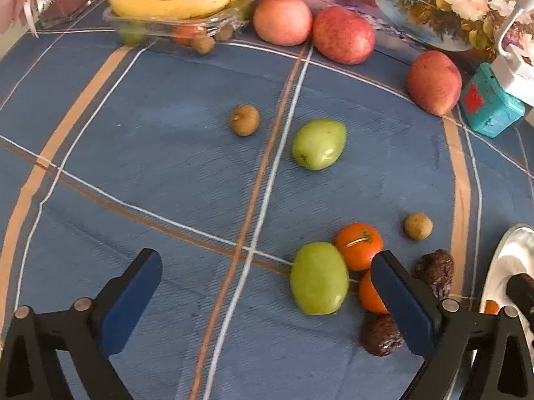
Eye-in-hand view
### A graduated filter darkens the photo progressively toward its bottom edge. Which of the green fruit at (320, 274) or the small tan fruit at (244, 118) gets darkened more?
The green fruit.

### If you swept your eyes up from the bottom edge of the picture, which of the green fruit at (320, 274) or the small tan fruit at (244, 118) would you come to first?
The green fruit.

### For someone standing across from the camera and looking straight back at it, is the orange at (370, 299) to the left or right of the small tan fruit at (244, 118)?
Left.

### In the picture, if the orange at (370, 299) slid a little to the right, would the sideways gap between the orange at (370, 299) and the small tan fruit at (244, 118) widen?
Yes.

